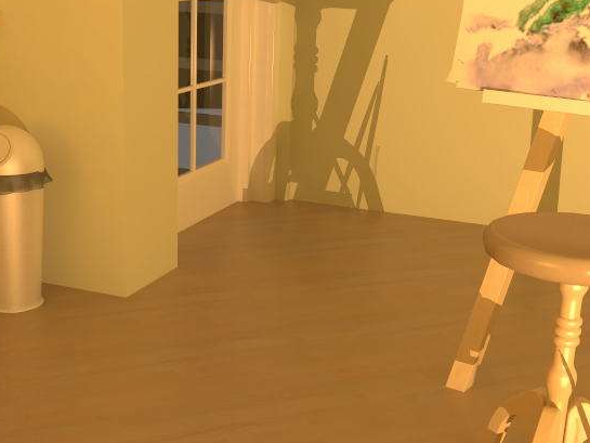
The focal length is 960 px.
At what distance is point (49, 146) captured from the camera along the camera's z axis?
9.56 feet

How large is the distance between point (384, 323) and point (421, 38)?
4.79ft

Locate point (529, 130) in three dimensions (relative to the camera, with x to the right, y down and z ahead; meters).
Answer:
(0.91, -0.35, 3.78)

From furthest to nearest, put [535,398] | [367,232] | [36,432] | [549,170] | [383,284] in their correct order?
[367,232] → [383,284] → [549,170] → [36,432] → [535,398]

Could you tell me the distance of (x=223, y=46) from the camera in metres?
3.85

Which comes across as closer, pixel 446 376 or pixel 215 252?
pixel 446 376

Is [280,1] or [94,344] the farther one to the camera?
[280,1]

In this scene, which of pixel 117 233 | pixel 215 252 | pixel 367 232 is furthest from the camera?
pixel 367 232

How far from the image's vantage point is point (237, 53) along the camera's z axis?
3.95 m

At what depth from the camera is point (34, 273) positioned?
2799 mm

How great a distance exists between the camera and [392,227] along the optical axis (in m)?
3.83

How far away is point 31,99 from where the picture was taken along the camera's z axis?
9.50 ft

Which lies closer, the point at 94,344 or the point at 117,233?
the point at 94,344

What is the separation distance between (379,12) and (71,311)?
183 centimetres

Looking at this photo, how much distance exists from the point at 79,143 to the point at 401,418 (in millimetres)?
1298

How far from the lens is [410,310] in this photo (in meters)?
2.94

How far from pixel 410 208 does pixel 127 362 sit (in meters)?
1.85

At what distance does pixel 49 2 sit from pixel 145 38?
0.29 metres

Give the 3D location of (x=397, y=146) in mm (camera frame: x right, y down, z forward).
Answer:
(423, -307, 3982)

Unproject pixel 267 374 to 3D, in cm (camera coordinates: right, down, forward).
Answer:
(-7, 39, 245)

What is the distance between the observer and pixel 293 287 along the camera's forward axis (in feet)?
10.2

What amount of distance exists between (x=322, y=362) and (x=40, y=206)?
941mm

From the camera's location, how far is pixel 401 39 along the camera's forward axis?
12.7ft
